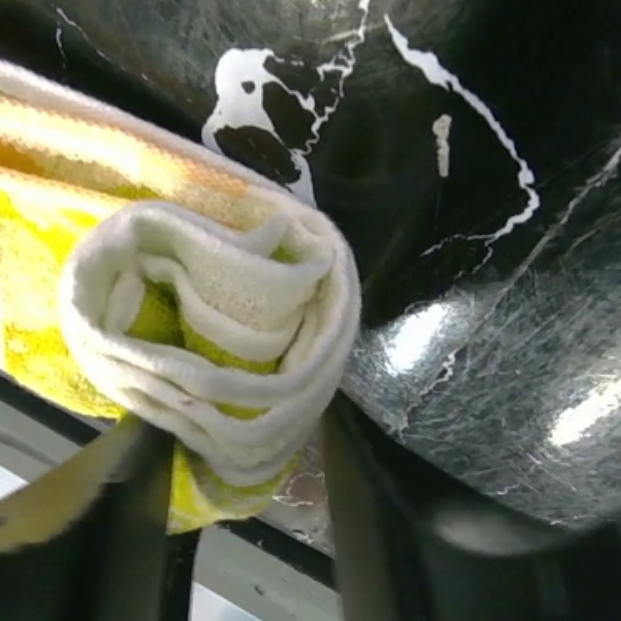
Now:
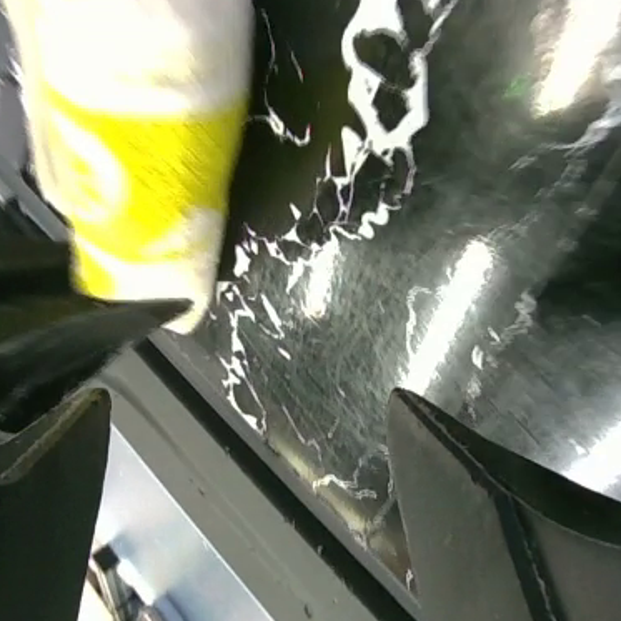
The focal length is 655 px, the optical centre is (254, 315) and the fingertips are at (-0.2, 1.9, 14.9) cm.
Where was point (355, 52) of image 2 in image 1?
[219, 146]
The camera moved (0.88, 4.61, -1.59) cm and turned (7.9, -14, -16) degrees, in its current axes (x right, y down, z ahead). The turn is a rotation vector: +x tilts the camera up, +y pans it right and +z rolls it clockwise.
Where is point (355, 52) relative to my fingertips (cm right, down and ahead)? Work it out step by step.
In image 1: (219, 146)
Lens distortion: small
Without the rotation = (219, 146) rotated by (-7.9, 14, 16) degrees = (413, 255)
Disparity in y = 255 - 52 = 203 px
Pixels from centre = 255 - 315 = -60 px
Depth = (focal length * move down - pixels from centre * move ahead) / disparity = (655 * 4.61 - (-60) * (-1.59)) / 203 = (3019.55 - 95.4) / 203 = 2924.15 / 203 = 14.4 cm
Right of the camera = (x - centre x) * depth / focal length = (355 - 254) * 14.4 / 655 = 2.2 cm
Down from the camera = (y - centre y) * depth / focal length = (52 - 315) * 14.4 / 655 = -5.8 cm
Offset = (right, down, depth) - fingertips = (2.2, -5.8, 14.4) - (-0.2, 1.9, 14.9) = (2.4, -7.7, -0.5) cm
Is that point where the fingertips would close? no
